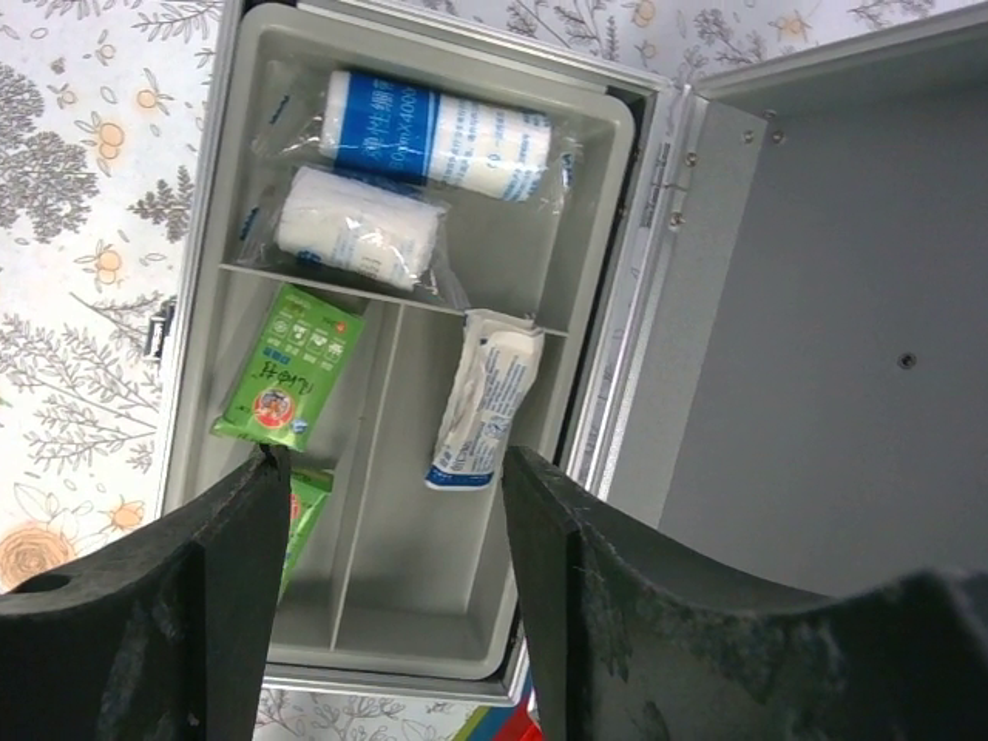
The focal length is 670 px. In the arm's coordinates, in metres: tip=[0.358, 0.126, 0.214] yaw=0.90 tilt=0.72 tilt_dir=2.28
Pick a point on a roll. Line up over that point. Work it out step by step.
Roll: pixel (405, 131)
Where the gripper would land: (347, 371)
Error right in the picture ~ 0.020 m
Error up in the picture ~ 0.090 m
Picture right, in the arm's axes = (cos(yaw), sin(yaw)) = (cos(0.90), sin(0.90)) = (0.622, 0.783)
Picture up, in the arm's axes = (-sin(yaw), cos(yaw)) = (-0.783, 0.622)
Move = error right * picture right + error up * picture up = 0.020 * (0.622, 0.783) + 0.090 * (-0.783, 0.622) = (-0.058, 0.072) m
Goal = tip + move = (0.358, 0.126) + (-0.058, 0.072) = (0.300, 0.198) m
Length of the move = sqrt((-0.058)**2 + 0.072**2) = 0.092 m
Lined up already (within 0.02 m)? 0.092 >= 0.02, so no
